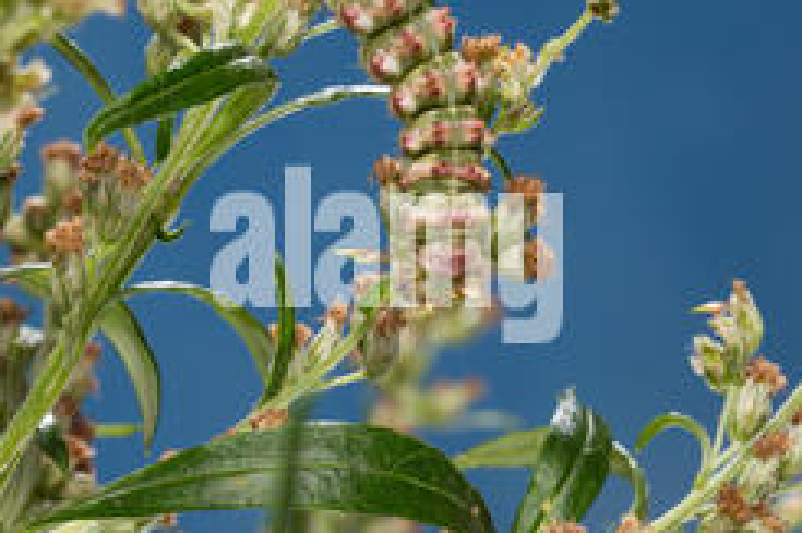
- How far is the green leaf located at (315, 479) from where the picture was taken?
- Close to 14 cm.
